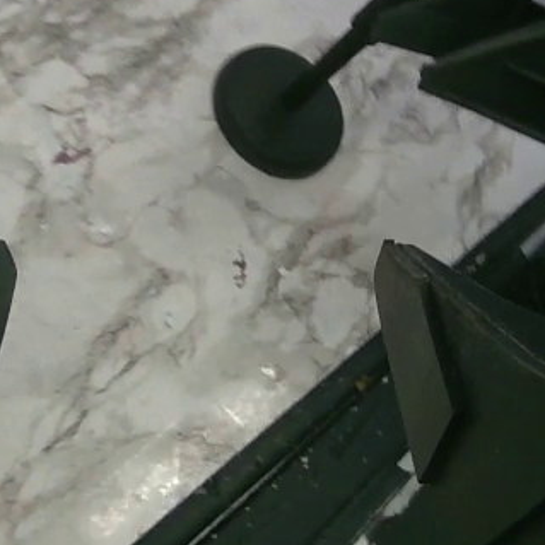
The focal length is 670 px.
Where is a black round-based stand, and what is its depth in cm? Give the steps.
Location: (282, 140)
Edge pixels: (232, 59), (323, 165)
Apparent size = √((323 - 232)² + (165 - 59)²) = 140 px
Physical size ≈ 10.5 cm
Depth = focal length · physical size / apparent size = 670 · 10.5 / 140 = 50.2 cm
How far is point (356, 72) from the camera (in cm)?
58.1
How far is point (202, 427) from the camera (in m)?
0.395
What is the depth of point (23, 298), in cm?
37.7
